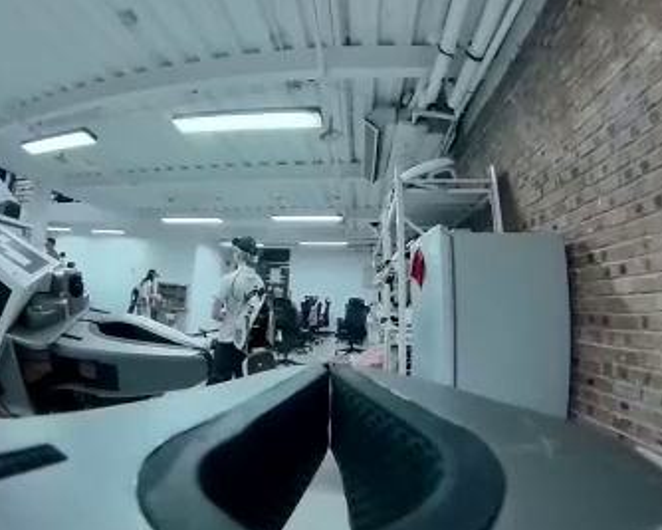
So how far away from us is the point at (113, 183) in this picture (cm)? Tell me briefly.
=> The point at (113, 183) sits 377.7 cm from the camera.
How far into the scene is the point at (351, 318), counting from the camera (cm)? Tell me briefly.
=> Measured from the camera, the point at (351, 318) is 469.5 cm away.
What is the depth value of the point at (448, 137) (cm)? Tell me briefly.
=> In this image, the depth of the point at (448, 137) is roughly 214.6 cm.
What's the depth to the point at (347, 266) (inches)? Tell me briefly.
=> The distance between the lens and the point at (347, 266) is 188.0 in.
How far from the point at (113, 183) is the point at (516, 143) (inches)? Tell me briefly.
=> Between the point at (516, 143) and the point at (113, 183), the distance is 194.2 in.
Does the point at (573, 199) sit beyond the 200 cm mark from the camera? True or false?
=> false
